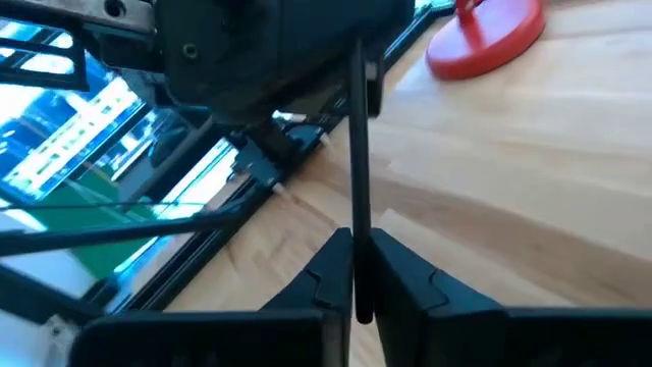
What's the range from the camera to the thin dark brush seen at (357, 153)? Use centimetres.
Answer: Around 9.9cm.
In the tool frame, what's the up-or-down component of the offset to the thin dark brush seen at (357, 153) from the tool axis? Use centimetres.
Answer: Up 3.0cm.
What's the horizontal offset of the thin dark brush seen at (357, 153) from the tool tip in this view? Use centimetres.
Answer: Left 0.3cm.
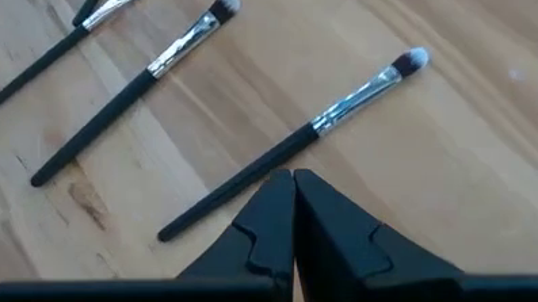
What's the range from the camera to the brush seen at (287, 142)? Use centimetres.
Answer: Around 18.4cm.
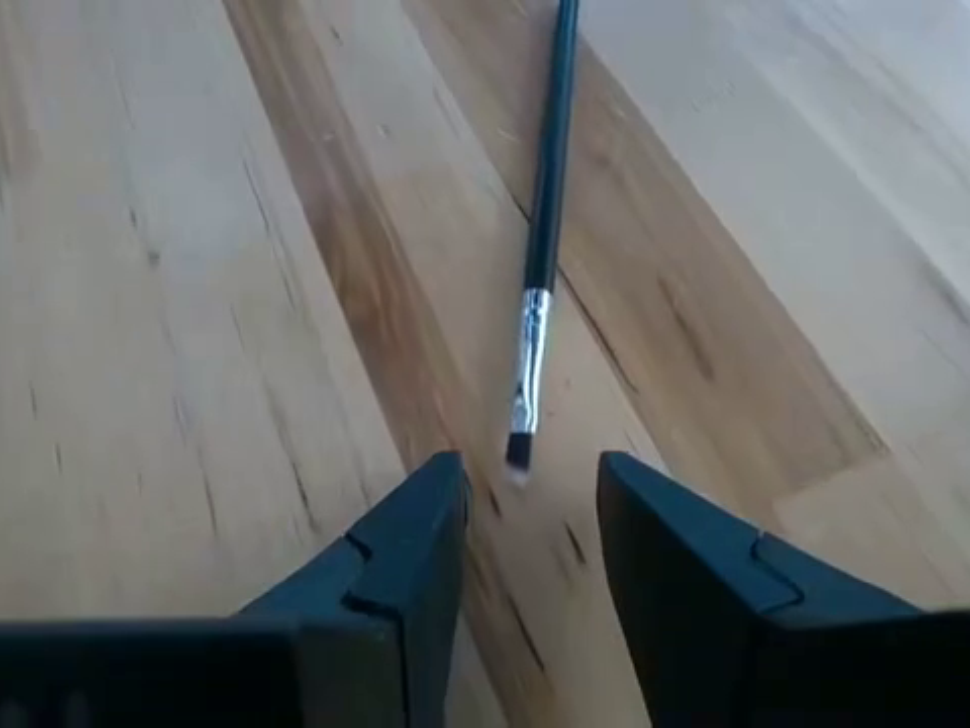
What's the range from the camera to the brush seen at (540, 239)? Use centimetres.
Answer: Around 13.6cm.
